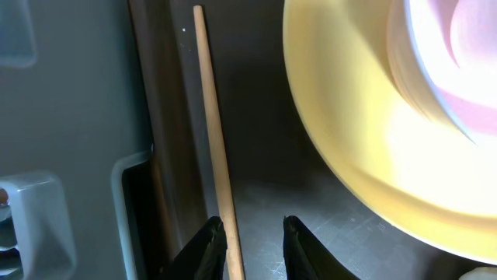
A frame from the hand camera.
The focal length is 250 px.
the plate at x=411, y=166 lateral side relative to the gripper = Right.
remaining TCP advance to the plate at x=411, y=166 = 2.4 centimeters.
